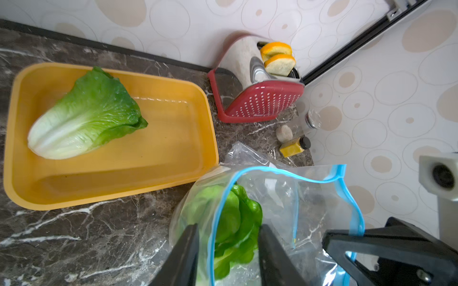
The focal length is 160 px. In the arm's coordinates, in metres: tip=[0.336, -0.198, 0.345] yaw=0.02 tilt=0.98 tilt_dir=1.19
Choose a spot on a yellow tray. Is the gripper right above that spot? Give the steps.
Yellow tray: at (160, 100)
Where the gripper would land: (152, 220)
Offset right in the image ≈ -0.028 m, ignoring height (the point only appears right of the landing spot because of the viewpoint)
Offset up in the image ≈ 0.287 m
Image right, in the arm's axes = (cos(yaw), sin(yaw)) = (cos(0.02), sin(0.02)) = (1.000, 0.020)
Image up, in the arm's axes = (-sin(yaw), cos(yaw)) = (-0.020, 1.000)
Move = offset right × image right + offset up × image up = -0.028 × (1.000, 0.020) + 0.287 × (-0.020, 1.000) = (-0.034, 0.286) m
New position = tip + move = (0.336, -0.198) + (-0.034, 0.286) = (0.302, 0.088) m
Distance to move = √((-0.034)² + 0.286²) = 0.288 m
Lined up (within 0.02 m)? 0.288 ≥ 0.02, so no
